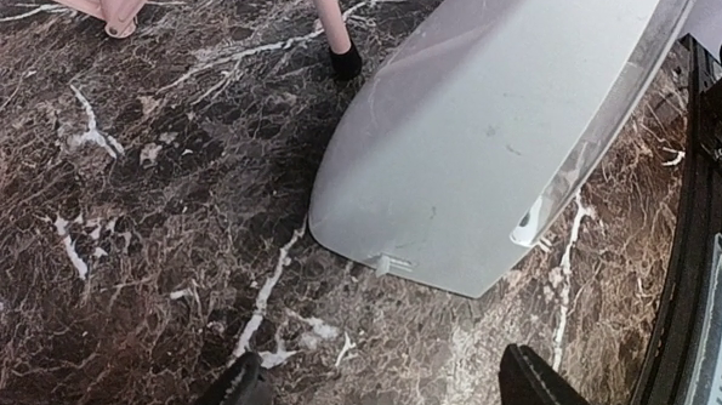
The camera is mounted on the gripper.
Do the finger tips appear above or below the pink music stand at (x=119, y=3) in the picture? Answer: In the picture, the finger tips are below the pink music stand at (x=119, y=3).
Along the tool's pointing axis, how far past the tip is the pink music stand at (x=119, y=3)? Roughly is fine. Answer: 16 centimetres in the pointing direction.
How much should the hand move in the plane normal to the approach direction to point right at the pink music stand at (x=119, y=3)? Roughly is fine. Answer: Shift 16 centimetres left and 8 centimetres up.
